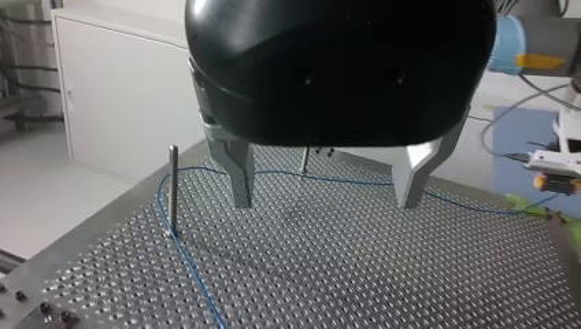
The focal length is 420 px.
Is the point at (144, 143) nearer the camera than the perforated metal table at (384, 274), or is it the reverse?
The perforated metal table at (384, 274)
For the slim smooth steel post at (173, 192) and the point at (128, 161), whose distance to the camera is larger?
The point at (128, 161)
What's the range from the camera to the point at (226, 305)? (Unit: cm)
55.3 cm
camera to the point at (409, 295) distance pls
(Unit: cm)
62.8 cm
The point at (546, 296): less than 140 cm from camera?
Yes
